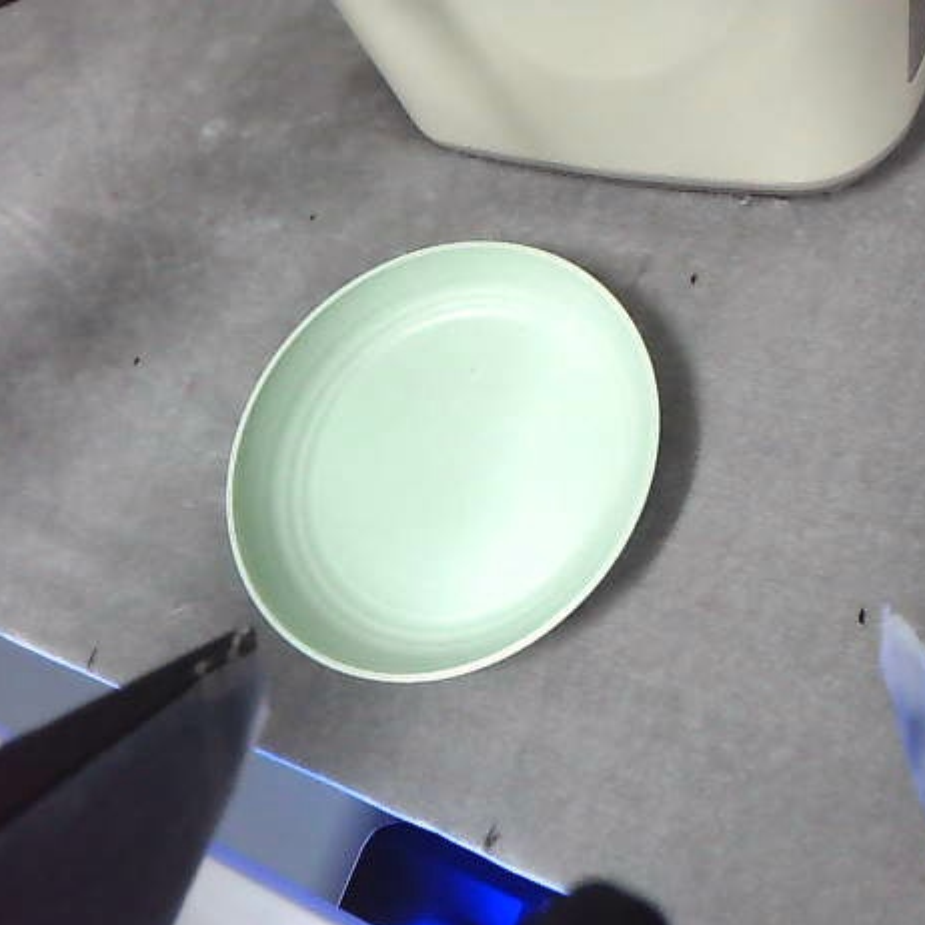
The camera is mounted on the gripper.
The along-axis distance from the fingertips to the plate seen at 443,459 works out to 259 millimetres.
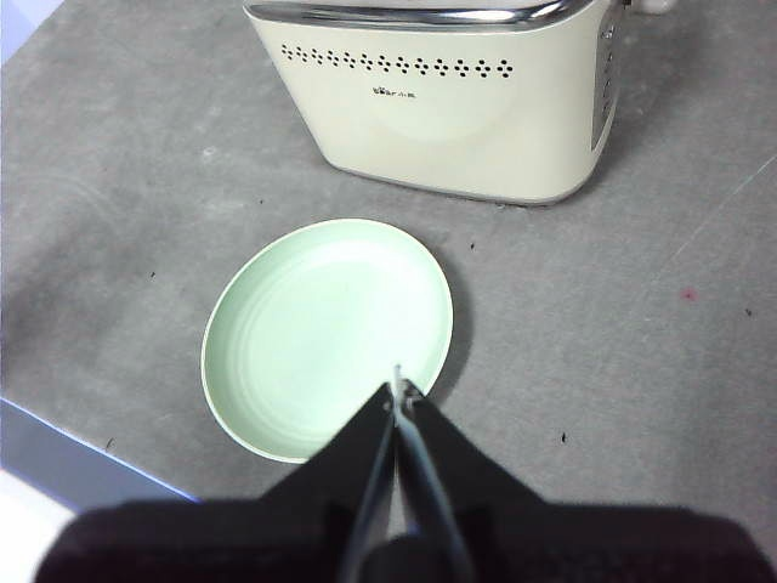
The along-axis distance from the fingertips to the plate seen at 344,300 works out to 291 millimetres.
